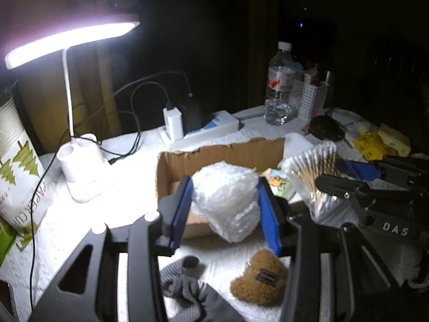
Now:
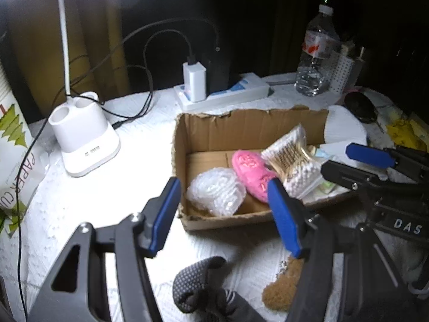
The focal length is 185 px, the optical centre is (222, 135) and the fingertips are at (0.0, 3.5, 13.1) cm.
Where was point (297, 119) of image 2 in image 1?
[255, 148]
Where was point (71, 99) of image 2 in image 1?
[74, 140]
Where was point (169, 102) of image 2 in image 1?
[155, 141]
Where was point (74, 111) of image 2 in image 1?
[77, 149]
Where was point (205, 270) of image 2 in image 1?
[182, 266]
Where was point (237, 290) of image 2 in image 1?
[210, 284]
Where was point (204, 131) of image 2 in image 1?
[180, 164]
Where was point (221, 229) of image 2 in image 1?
[195, 238]
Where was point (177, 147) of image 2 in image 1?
[159, 177]
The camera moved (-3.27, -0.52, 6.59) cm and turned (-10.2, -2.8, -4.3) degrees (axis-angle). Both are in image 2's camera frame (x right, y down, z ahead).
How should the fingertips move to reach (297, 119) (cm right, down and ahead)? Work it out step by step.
Match in image 1: (255, 148)
Lens distortion: too large to triangulate
Depth ≈ 24.8 cm
Right of the camera ≈ 10.6 cm
Down from the camera ≈ -2.3 cm
Offset = (right, down, depth) - fingertips = (10.6, -2.3, 24.8) - (0.0, 3.5, 13.1) = (10.6, -5.8, 11.7) cm
If I closed now, would that point be between the fingertips? no
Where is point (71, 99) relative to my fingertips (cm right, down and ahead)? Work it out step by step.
Match in image 1: (74, 140)
Lens distortion: too large to triangulate
Depth ≈ 20.7 cm
Right of the camera ≈ -22.9 cm
Down from the camera ≈ -5.4 cm
Offset = (right, down, depth) - fingertips = (-22.9, -5.4, 20.7) - (0.0, 3.5, 13.1) = (-22.9, -8.9, 7.6) cm
If I closed now, would that point be between the fingertips? no
